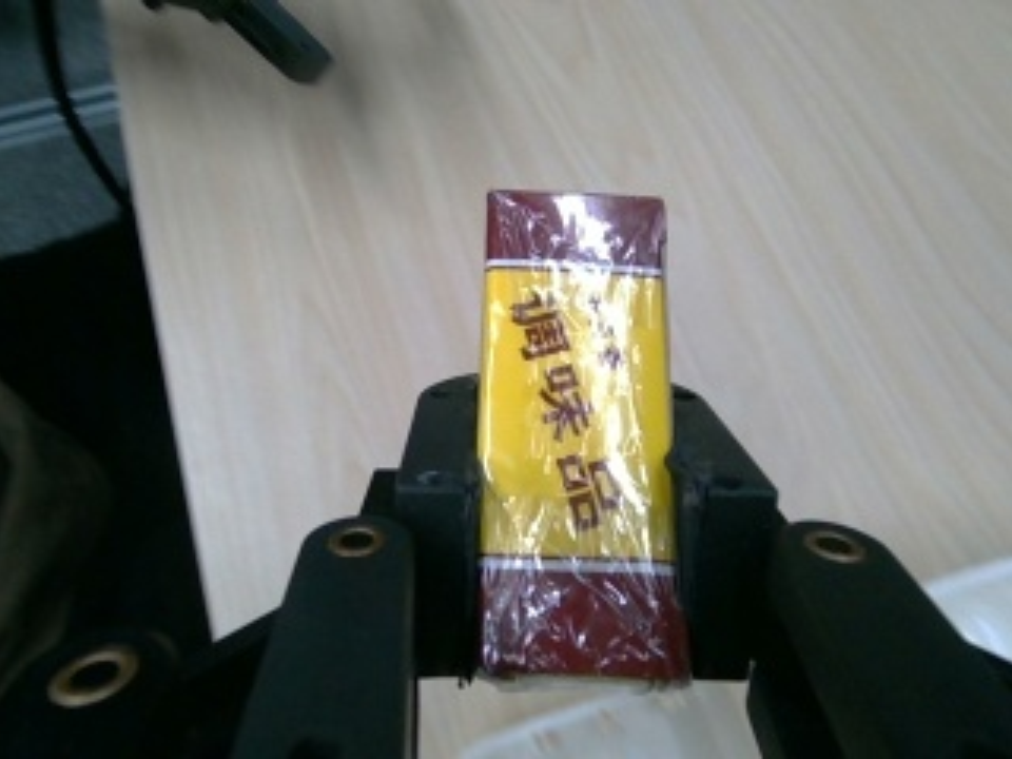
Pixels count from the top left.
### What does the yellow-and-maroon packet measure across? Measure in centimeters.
2.4 cm.

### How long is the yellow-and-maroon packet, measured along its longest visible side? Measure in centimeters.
6.1 cm.

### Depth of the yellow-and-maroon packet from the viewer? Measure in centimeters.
7.7 cm.

